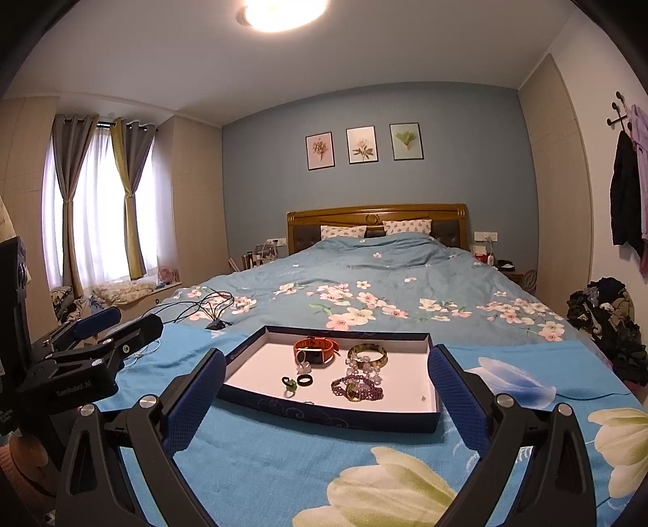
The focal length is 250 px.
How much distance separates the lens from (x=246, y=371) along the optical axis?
360 mm

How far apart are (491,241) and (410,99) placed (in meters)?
1.636

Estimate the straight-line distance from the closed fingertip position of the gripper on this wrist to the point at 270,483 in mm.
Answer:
159

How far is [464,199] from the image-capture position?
2013 millimetres

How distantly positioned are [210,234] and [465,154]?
2.915 meters

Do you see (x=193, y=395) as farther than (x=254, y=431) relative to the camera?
No

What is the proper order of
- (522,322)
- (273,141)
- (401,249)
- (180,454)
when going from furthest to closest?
1. (273,141)
2. (401,249)
3. (522,322)
4. (180,454)

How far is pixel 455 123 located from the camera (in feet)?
6.043

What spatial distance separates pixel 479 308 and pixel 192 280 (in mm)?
2678

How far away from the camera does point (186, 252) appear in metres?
2.394

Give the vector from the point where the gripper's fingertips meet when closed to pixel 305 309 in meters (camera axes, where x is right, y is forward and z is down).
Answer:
(-0.061, 0.602, 0.046)

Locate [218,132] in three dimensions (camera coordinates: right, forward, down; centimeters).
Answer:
(-140.0, 260.8, -193.7)

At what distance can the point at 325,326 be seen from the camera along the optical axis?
64.6cm

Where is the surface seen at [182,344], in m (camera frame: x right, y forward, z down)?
(-0.293, 0.439, 0.131)

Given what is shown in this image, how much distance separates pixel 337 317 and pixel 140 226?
8.441 feet

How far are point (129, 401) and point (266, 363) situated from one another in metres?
0.238

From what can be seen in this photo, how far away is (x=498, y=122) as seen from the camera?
5.451ft

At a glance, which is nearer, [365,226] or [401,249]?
[401,249]

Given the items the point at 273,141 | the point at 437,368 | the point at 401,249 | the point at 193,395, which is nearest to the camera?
the point at 193,395

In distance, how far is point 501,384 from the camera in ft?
0.826

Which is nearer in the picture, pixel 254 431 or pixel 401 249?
pixel 254 431

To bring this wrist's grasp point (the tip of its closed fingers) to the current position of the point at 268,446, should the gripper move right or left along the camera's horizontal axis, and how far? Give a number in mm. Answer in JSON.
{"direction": "left", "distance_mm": 60}

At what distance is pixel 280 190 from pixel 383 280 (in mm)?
1945

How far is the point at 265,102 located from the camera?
89.01 inches

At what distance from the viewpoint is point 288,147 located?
246.6cm

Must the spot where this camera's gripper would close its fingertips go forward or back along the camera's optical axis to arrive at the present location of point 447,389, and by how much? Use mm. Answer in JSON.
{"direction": "back", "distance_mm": 41}

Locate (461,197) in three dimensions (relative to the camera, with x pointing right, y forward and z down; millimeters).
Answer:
(1289, 2021, -792)
